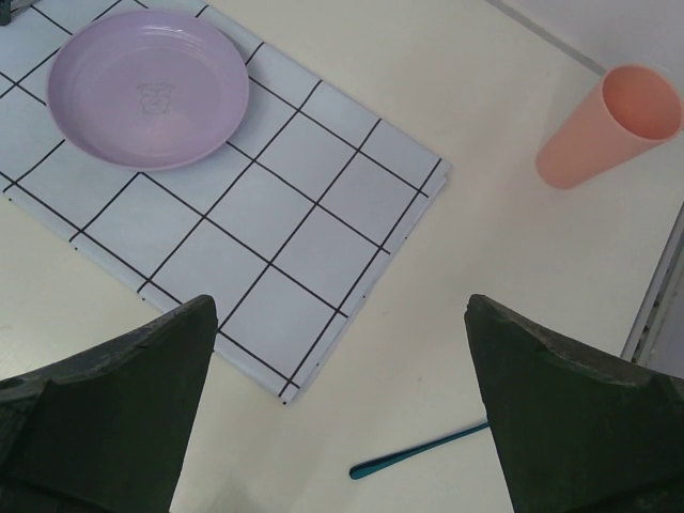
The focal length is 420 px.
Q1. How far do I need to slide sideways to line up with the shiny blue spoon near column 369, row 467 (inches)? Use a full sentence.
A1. To line the gripper up with the shiny blue spoon near column 369, row 467, it needs to move 0.9 inches to the right.

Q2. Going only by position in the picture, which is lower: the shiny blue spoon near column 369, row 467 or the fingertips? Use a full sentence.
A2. In the picture, the shiny blue spoon near column 369, row 467 appears lower than the fingertips.

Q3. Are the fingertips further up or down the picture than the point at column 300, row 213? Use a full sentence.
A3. The fingertips are further down in the picture.

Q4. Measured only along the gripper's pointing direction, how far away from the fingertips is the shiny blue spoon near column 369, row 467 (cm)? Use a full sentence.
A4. The shiny blue spoon near column 369, row 467 lies ahead of the gripper tips, along the gripper axis, by 0.7 centimeters.

